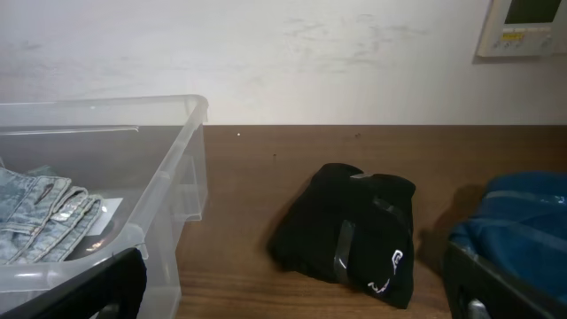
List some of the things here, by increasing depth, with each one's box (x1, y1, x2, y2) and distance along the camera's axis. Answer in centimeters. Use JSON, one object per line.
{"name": "blue folded clothing", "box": [450, 172, 567, 304], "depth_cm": 27.3}
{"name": "black folded clothing", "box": [268, 164, 416, 308], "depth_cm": 30.6}
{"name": "light blue denim garment", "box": [39, 195, 103, 262], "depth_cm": 31.3}
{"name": "light blue denim garment", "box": [14, 186, 92, 264], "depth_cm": 34.7}
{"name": "white wall control panel", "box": [478, 0, 567, 57], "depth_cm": 52.3}

